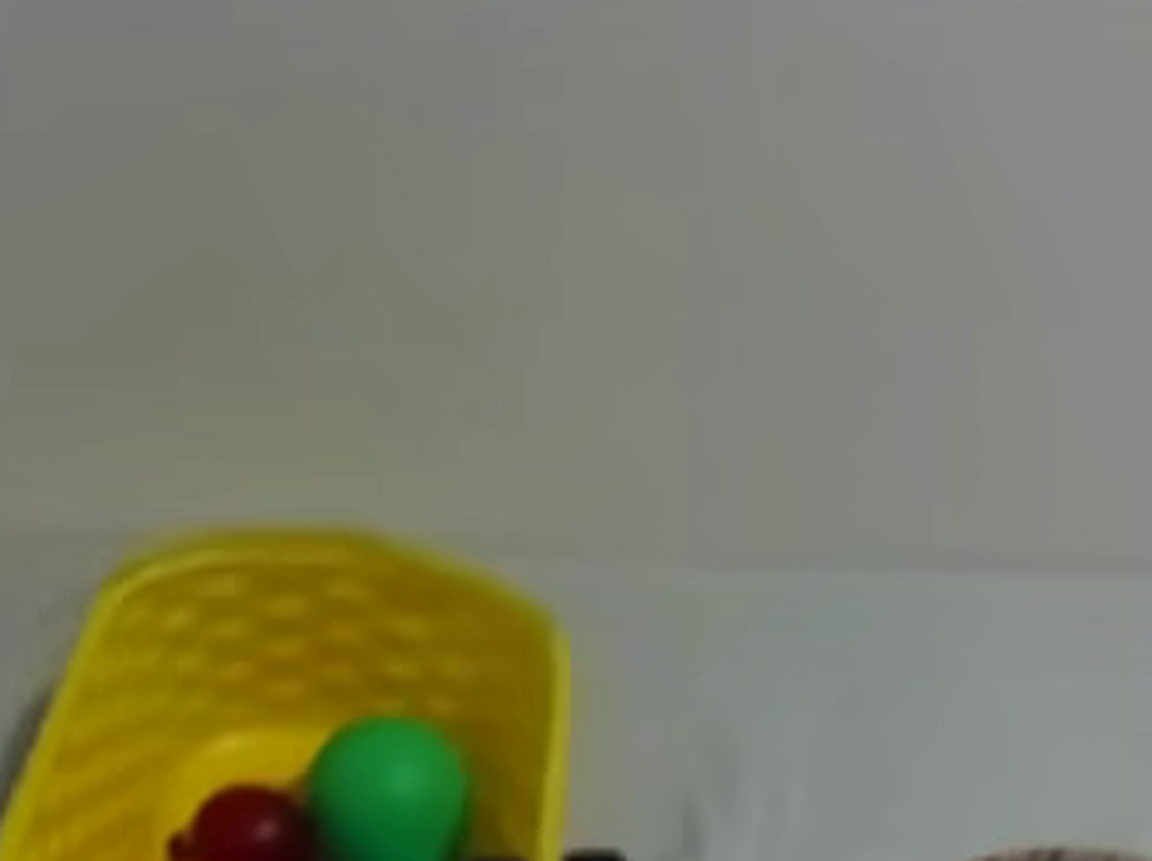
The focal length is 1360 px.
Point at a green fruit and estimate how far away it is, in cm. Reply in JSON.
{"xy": [386, 775], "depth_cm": 54.5}
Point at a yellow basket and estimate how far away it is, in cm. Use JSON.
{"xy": [274, 635], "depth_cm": 59.0}
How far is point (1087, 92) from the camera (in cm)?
60.6
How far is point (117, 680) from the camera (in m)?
0.541
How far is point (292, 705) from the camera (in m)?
0.610
